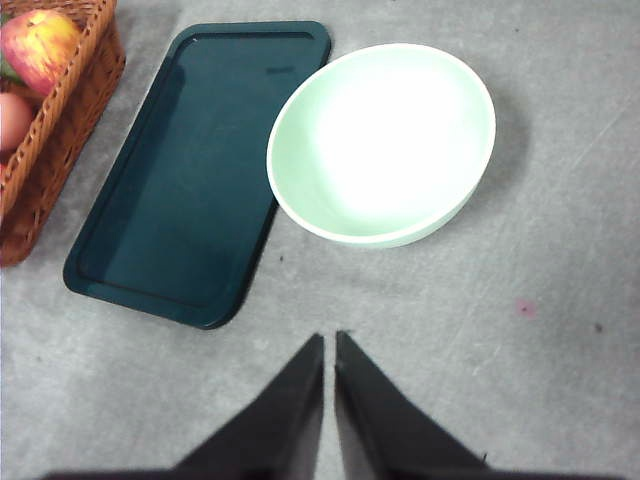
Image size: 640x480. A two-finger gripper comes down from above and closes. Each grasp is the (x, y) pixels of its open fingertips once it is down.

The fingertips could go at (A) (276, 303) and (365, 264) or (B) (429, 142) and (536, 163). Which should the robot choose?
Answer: B

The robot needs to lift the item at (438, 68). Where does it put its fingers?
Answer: [[267, 214], [326, 167]]

